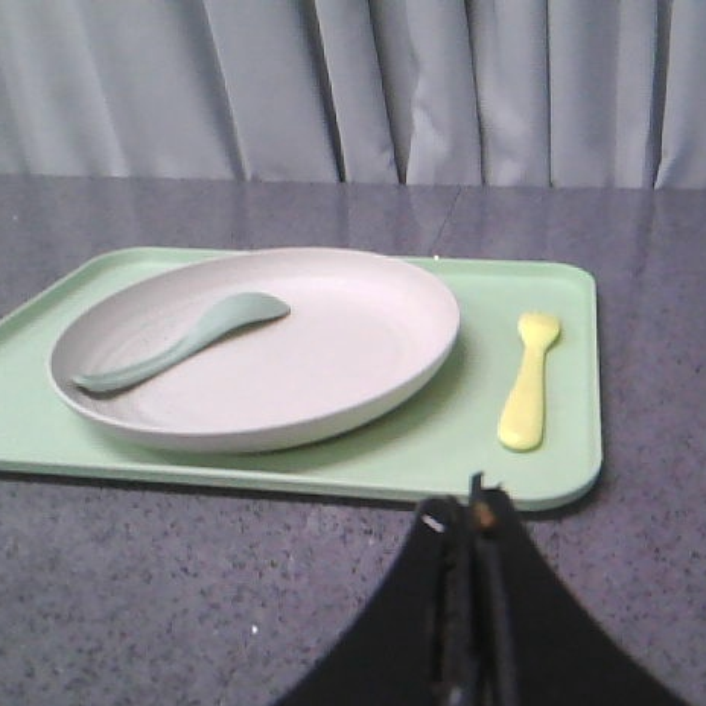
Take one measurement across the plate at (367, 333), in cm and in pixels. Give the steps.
True size: about 21.4 cm
Edges: (51, 376), (459, 328)
Size in the image = sqrt((459 - 51)^2 + (376 - 328)^2) = 411 px
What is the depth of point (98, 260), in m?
0.573
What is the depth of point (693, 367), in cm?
43.5
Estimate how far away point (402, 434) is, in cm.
38.0
